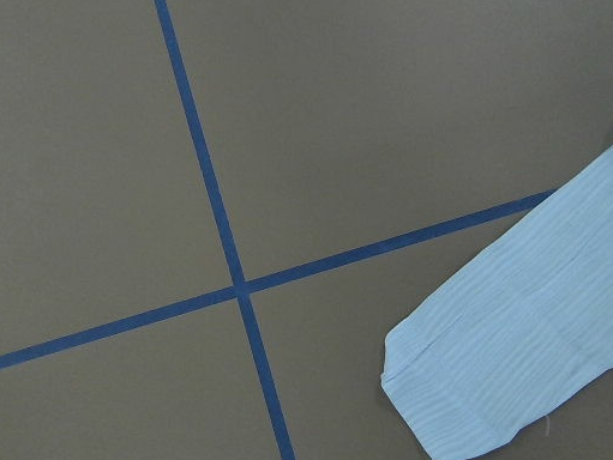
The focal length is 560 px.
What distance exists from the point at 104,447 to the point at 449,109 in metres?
0.38

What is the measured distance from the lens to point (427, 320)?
43.8cm

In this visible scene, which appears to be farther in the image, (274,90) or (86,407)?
(274,90)

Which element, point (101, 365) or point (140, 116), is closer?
point (101, 365)

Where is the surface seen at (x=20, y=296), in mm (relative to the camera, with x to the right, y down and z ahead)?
(-229, 53, 440)

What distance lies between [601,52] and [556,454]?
0.33m

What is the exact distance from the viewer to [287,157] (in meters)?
0.46

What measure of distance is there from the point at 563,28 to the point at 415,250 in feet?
0.76

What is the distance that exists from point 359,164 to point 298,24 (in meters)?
0.14

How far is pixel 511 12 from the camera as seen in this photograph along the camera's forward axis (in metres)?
0.48

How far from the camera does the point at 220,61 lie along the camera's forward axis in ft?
1.55

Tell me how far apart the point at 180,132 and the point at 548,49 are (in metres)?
0.32

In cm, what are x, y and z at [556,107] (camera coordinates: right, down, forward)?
(20.6, -10.2, 46.8)

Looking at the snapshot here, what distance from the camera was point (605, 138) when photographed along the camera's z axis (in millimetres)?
464

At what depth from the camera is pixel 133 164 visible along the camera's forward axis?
1.503 feet

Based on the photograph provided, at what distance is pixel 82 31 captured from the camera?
47.8cm

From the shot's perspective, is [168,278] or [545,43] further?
[545,43]

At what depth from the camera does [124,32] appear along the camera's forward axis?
1.567 feet

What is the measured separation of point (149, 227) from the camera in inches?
17.71

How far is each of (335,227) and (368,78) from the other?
0.13m

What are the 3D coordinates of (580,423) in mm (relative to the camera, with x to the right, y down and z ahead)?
(203, 144, 428)
